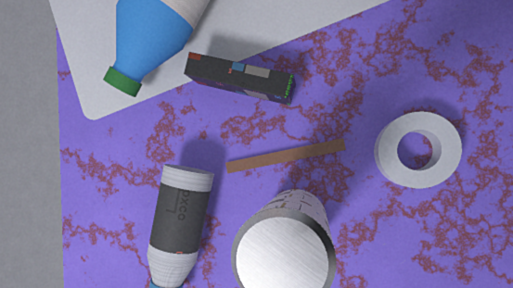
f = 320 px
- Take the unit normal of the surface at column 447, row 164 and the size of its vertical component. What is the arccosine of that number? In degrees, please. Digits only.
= 0
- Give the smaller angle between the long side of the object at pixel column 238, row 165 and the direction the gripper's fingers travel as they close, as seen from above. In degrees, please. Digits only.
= 12
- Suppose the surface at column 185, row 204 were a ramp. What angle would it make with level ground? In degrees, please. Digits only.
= 27
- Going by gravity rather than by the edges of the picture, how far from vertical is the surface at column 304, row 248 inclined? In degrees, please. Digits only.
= 90
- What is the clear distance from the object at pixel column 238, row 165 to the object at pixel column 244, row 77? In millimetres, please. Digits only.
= 38
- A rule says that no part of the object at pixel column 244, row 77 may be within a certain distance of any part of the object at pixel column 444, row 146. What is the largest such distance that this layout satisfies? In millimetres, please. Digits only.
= 79
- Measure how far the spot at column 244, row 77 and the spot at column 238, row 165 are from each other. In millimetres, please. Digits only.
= 78
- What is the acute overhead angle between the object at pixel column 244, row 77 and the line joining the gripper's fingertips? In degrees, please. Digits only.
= 15
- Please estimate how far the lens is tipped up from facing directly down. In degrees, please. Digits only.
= 11
